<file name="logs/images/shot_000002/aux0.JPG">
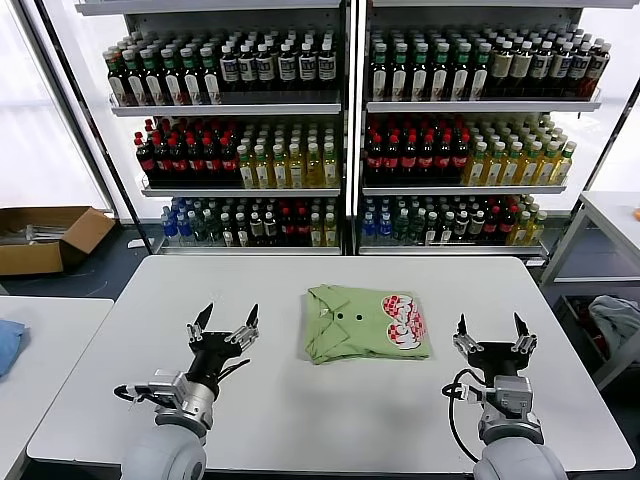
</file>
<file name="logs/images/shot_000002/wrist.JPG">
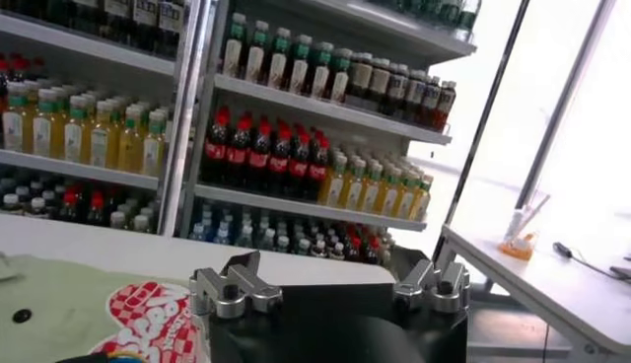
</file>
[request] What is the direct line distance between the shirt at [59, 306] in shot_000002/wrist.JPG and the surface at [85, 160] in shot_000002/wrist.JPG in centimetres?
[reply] 82.1 cm
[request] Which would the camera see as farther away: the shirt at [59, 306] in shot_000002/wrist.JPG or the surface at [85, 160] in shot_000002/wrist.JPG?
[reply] the surface at [85, 160] in shot_000002/wrist.JPG
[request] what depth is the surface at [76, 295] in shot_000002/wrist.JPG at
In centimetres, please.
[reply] 34.7 cm
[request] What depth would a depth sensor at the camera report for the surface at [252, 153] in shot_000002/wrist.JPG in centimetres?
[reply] 109.3 cm
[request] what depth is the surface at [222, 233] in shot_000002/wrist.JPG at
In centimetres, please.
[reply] 113.9 cm
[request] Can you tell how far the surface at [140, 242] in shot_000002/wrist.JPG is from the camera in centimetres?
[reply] 52.8 cm
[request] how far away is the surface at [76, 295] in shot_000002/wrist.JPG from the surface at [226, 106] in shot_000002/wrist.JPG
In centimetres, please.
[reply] 104.9 cm
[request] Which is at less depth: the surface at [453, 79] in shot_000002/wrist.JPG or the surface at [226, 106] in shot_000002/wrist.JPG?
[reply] the surface at [226, 106] in shot_000002/wrist.JPG
